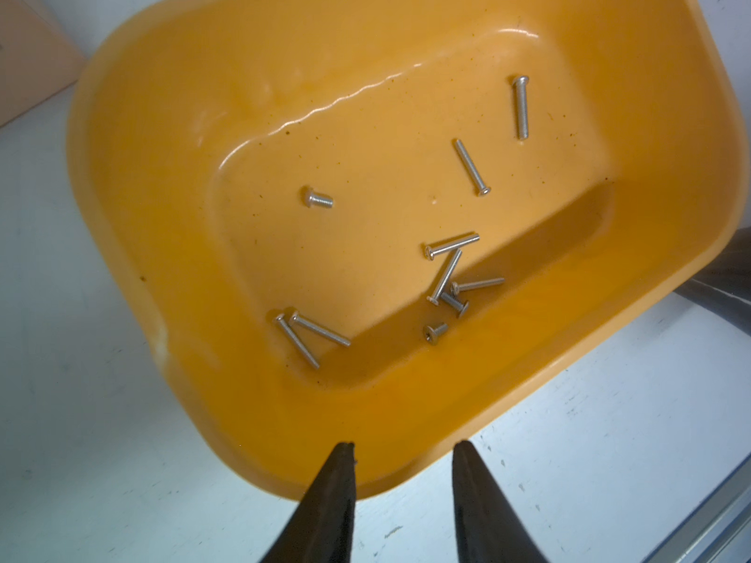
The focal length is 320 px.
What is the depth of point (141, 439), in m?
0.150
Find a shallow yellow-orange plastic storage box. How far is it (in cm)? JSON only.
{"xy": [238, 102], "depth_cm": 14.0}
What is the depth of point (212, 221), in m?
0.154
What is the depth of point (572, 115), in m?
0.196
